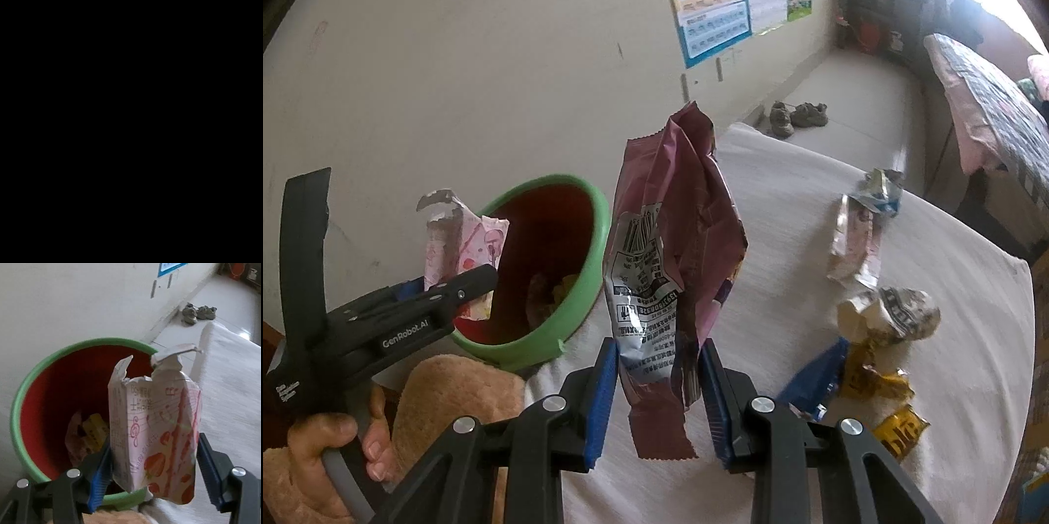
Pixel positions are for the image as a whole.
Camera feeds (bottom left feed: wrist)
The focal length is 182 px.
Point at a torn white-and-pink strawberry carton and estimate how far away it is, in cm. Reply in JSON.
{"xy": [155, 431], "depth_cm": 9.6}
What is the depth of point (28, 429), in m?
0.208
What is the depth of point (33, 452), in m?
0.191
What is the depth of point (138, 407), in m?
0.092
